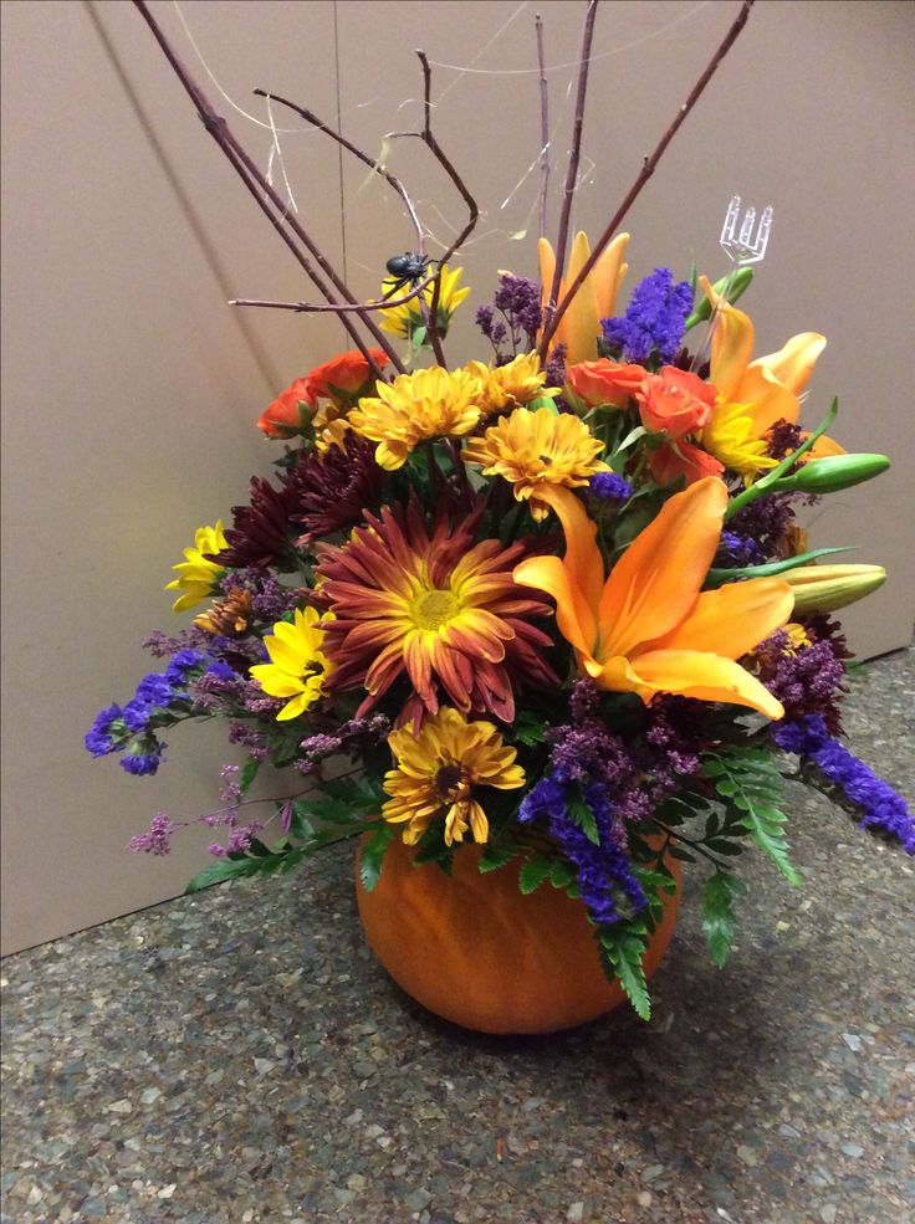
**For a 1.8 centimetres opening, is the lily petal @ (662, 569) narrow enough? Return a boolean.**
False

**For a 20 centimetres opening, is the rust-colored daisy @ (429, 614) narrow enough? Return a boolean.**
True

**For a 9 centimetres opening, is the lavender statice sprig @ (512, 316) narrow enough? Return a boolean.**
True

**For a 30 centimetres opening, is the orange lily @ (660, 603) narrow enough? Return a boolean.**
True

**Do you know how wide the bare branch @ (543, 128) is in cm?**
Around 0.4 centimetres

